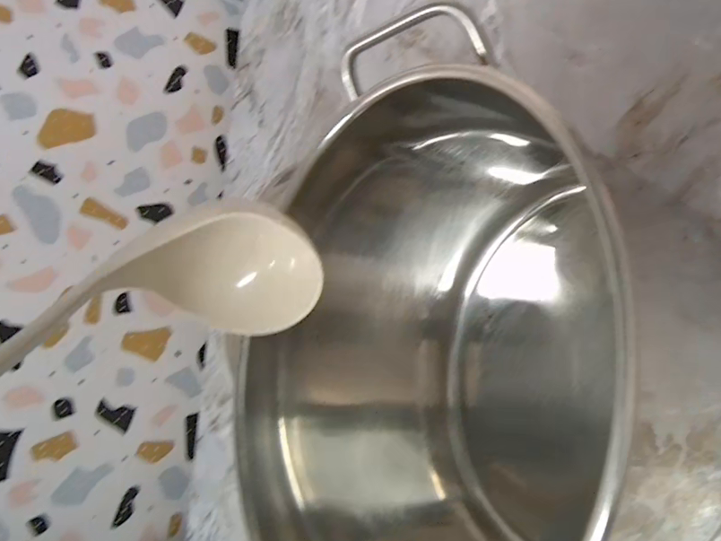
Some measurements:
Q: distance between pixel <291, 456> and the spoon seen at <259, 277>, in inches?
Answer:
4.9 in.
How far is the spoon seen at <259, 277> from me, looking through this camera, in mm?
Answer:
303 mm.
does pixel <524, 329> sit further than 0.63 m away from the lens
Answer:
No.
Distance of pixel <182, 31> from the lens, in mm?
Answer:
909 mm.
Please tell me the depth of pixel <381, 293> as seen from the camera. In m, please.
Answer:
0.414 m.
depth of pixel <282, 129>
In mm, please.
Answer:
761 mm.
